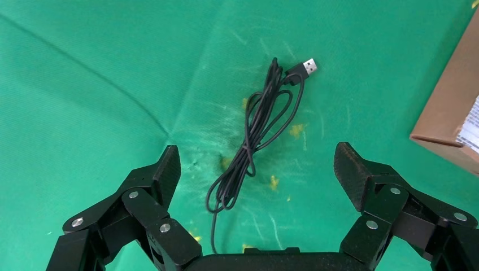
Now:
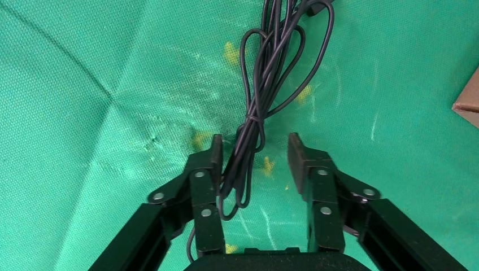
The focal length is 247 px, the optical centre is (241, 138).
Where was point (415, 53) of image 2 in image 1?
[375, 100]
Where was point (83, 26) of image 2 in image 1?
[155, 92]
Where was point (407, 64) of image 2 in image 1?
[371, 107]
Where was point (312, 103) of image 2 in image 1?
[304, 136]
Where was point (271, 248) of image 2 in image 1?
[277, 249]
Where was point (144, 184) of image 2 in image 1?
[187, 195]
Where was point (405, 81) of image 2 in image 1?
[370, 119]
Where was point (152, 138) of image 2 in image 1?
[194, 162]
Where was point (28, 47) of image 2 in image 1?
[122, 106]
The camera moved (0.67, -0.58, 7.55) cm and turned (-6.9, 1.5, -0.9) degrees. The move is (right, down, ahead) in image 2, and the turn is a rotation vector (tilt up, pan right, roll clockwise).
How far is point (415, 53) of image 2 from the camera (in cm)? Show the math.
Match in image 1: (375, 100)
Lens distortion: small
Corrected for the turn = (375, 100) rotated by (6.9, -1.5, 0.9) degrees = (371, 72)
Shift in x = 371 - 415 = -44 px
Pixels from centre = 371 - 241 = 130 px
Depth = (focal length * move right - pixels from centre * move ahead) / shift = (247 * 0.67 - 130 * 7.55) / (-44) = (165.49 - 981.5) / (-44) = -816.01 / (-44) = 18.5 cm
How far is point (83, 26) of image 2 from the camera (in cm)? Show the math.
Match in image 1: (155, 92)
Lens distortion: small
Corrected for the turn = (155, 92) rotated by (6.9, -1.5, 0.9) degrees = (146, 58)
Shift in x = 146 - 83 = 63 px
Pixels from centre = 146 - 241 = -95 px
Depth = (focal length * move right - pixels from centre * move ahead) / shift = (247 * 0.67 - (-95) * 7.55) / 63 = (165.49 - (-717.25)) / 63 = 882.74 / 63 = 14.0 cm
